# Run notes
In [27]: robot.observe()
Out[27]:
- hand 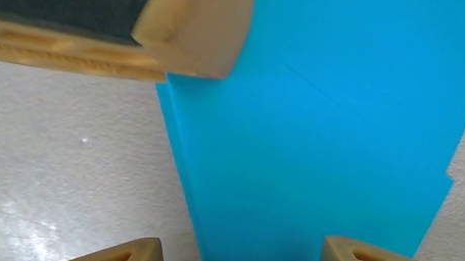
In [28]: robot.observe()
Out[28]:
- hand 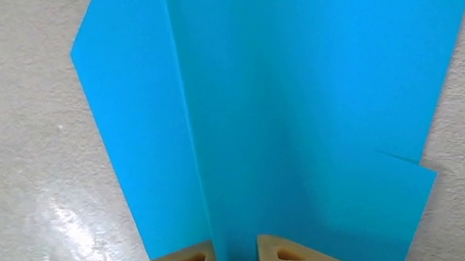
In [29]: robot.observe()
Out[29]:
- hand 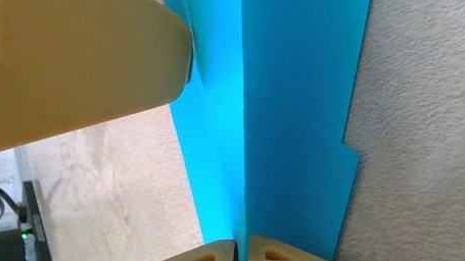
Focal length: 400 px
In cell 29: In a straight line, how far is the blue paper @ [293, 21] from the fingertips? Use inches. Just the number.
2.1
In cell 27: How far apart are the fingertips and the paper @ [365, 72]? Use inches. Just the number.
2.3
